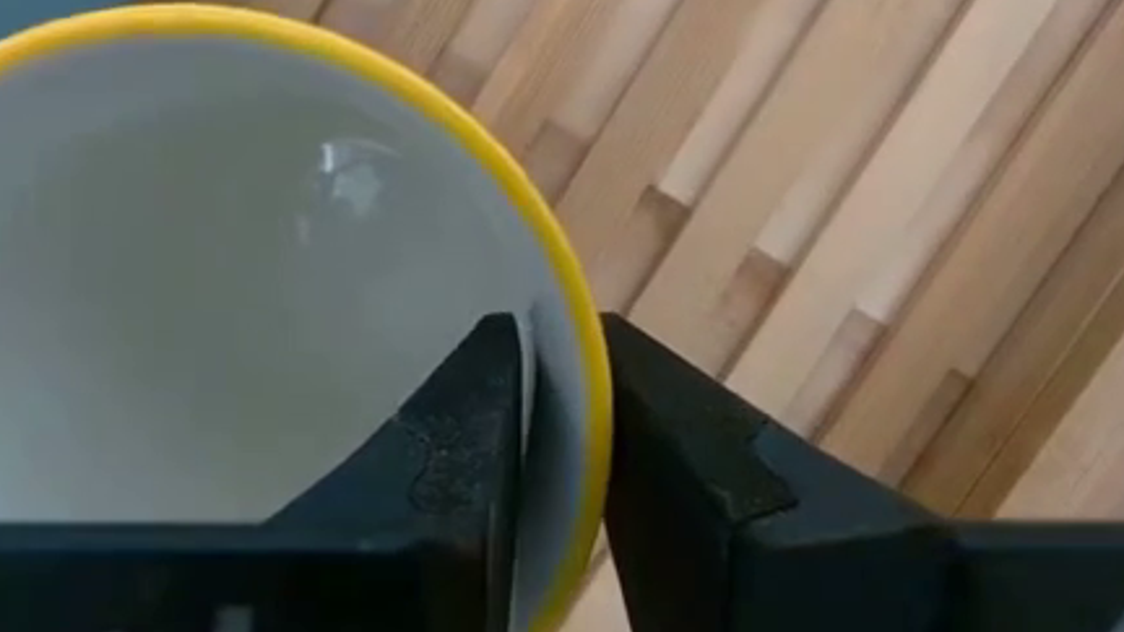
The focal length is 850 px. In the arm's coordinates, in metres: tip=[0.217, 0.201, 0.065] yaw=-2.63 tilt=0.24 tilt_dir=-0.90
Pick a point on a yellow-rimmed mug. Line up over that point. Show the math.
Yellow-rimmed mug: pixel (178, 276)
Where the gripper would land: (564, 343)
Error right in the image ≈ -0.057 m
Error up in the image ≈ 0.005 m
Image right, in the arm's axes = (cos(yaw), sin(yaw)) = (cos(-2.63), sin(-2.63)) = (-0.872, -0.490)
Image up, in the arm's axes = (-sin(yaw), cos(yaw)) = (0.490, -0.872)
Move = error right × image right + error up × image up = -0.057 × (-0.872, -0.490) + 0.005 × (0.490, -0.872) = (0.052, 0.024) m
New position = tip + move = (0.217, 0.201) + (0.052, 0.024) = (0.269, 0.225) m
Length of the move = √(0.052² + 0.024²) = 0.057 m
Lined up before moving (within 0.02 m)? 0.057 ≥ 0.02, so no
